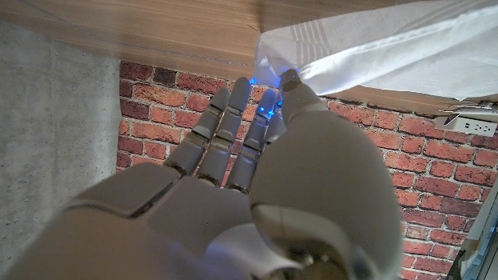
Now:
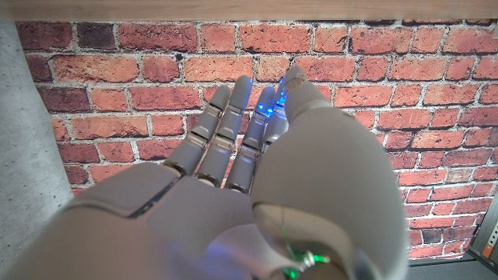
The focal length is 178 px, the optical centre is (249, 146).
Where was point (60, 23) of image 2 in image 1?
[146, 66]
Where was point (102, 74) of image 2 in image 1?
[162, 98]
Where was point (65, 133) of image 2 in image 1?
[127, 130]
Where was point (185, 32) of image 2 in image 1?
[219, 84]
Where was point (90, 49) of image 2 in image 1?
[159, 83]
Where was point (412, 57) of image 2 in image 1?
[374, 129]
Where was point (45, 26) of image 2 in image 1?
[137, 66]
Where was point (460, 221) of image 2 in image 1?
[422, 278]
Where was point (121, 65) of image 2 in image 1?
[174, 96]
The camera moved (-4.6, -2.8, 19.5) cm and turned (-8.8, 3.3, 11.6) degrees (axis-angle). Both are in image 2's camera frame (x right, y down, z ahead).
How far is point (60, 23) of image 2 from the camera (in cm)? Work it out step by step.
Same point in image 1: (146, 66)
Lens distortion: small, but non-square pixels can throw off triangulation
Depth ~ 42.1 cm
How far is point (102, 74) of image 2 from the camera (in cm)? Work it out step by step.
Same point in image 1: (162, 98)
Lens distortion: small
Without the rotation = (162, 98) rotated by (8.8, -3.3, -11.6) degrees = (133, 87)
Disparity in x = 133 - 102 = 31 px
Pixels from centre = 133 - 249 = -116 px
Depth = (focal length * move right - pixels from centre * move ahead) / disparity = (178 * (-4.6) - (-116) * 19.5) / 31 = (-818.8 - (-2262)) / 31 = 1443.2 / 31 = 46.6 cm
